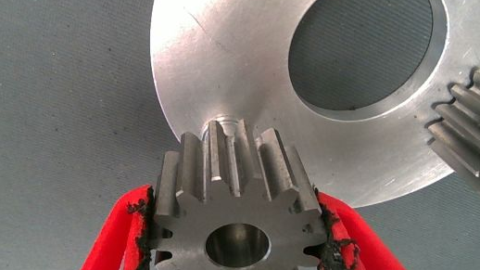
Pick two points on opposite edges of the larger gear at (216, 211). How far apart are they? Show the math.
Physical size ≈ 3.6 cm
Endpoints: (156, 211), (320, 211)
Size in the image = 320 − 156 = 164 px
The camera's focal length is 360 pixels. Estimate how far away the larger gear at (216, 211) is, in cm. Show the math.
Depth = focal length × physical size / size in the image = 360 × 3.6 / 164 = 7.9 cm
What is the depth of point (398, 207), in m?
0.160
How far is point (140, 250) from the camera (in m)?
0.073
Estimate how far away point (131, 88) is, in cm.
12.7
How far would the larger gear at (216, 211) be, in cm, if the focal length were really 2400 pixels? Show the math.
Depth = focal length × physical size / size in the image = 2400 × 3.6 / 164 = 52.7 cm
